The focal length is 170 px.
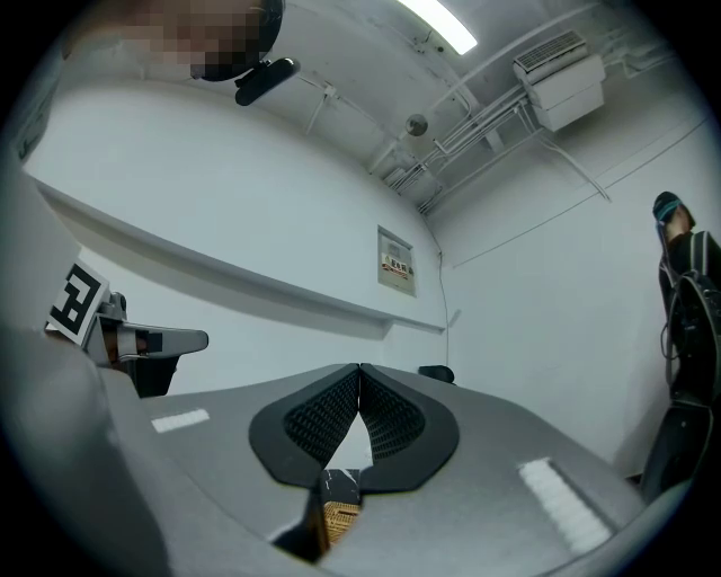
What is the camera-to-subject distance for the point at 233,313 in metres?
0.68

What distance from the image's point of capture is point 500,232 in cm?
130.5

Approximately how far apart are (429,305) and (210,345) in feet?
4.92

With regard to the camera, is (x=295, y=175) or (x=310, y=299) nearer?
(x=310, y=299)

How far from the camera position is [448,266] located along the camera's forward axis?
5.545 feet

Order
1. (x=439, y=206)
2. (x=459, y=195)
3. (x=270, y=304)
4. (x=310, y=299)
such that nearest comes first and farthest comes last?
1. (x=270, y=304)
2. (x=310, y=299)
3. (x=459, y=195)
4. (x=439, y=206)

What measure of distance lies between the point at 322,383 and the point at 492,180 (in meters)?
2.30

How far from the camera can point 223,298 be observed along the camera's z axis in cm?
67.2

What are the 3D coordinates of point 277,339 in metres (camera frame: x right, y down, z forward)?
(-0.414, 0.288, 0.765)

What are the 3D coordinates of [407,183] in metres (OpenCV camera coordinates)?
(0.532, -1.141, 1.764)

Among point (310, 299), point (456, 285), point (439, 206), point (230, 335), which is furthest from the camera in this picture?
point (439, 206)

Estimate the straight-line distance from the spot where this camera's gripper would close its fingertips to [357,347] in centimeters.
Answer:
98.6

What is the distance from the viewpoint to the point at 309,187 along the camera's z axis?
1.05 meters

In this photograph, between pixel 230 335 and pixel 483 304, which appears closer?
pixel 230 335

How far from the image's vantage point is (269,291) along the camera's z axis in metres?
0.83

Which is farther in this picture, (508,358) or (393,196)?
(393,196)

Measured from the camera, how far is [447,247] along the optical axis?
1.78 metres

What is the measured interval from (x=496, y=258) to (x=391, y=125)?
1.62m

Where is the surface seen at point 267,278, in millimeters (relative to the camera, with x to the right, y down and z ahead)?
(-430, -13, 719)

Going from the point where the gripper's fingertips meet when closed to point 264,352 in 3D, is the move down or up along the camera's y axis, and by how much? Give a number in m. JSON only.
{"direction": "down", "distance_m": 0.282}

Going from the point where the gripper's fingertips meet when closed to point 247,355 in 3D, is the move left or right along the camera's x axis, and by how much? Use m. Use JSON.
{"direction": "left", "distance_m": 0.514}

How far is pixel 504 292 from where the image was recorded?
1176mm

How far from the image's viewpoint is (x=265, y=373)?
0.67 meters

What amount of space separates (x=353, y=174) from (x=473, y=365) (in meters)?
2.03

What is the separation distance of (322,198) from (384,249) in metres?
0.62

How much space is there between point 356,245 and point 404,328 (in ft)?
2.26

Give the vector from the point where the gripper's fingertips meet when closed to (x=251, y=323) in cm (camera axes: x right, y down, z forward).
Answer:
(-51.8, 15.0, 61.1)
